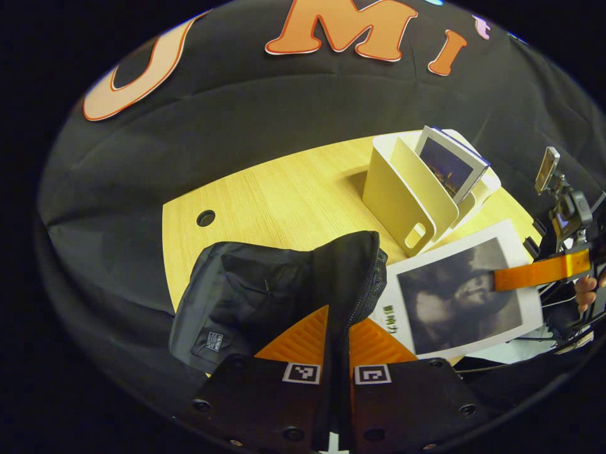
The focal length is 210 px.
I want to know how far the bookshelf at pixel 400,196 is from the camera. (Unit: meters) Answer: Approximately 0.350 meters
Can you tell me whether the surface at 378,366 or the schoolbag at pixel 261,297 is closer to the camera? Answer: The surface at 378,366
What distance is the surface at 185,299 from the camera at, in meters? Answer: Approximately 0.284 meters
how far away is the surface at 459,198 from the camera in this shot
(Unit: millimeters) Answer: Approximately 326 millimeters
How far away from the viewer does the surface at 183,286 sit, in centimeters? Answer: Approximately 38.7 centimeters
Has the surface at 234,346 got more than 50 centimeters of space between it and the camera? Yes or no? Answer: No
